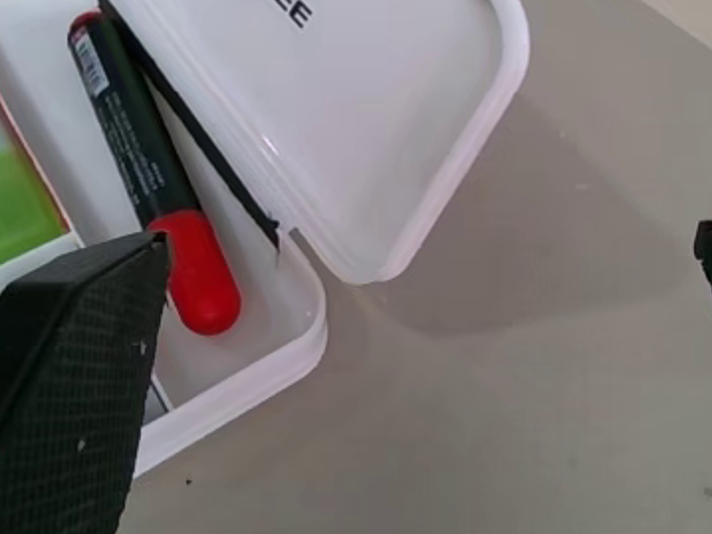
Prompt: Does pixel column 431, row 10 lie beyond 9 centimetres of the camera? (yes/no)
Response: Yes

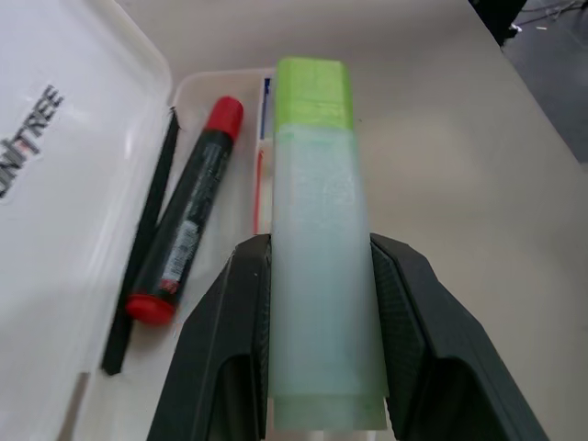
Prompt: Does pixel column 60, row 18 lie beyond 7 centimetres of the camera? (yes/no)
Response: Yes

